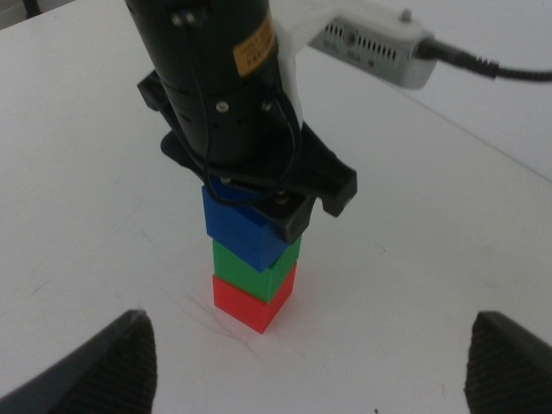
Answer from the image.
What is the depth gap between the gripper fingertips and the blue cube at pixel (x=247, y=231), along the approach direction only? 20.4 centimetres.
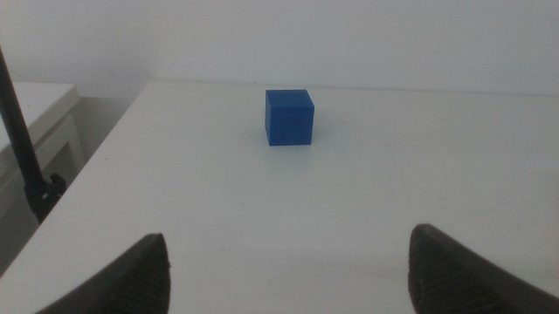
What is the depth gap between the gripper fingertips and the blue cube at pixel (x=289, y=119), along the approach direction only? 33.8 centimetres.
